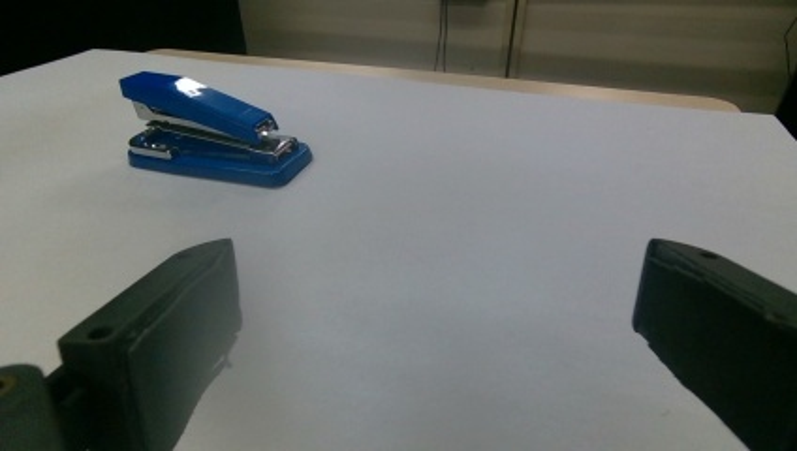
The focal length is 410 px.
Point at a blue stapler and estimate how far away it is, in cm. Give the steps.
Position in the image: (209, 138)
Endpoints: (207, 178), (219, 92)
Apparent size = √((219 − 207)² + (178 − 92)²) = 87 px
Actual size ≈ 5.9 cm
Distance = focal length × actual size ÷ apparent size = 410 × 5.9 ÷ 87 = 27.8 cm
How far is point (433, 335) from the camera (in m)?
0.17
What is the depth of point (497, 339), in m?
0.17
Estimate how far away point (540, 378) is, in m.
0.15
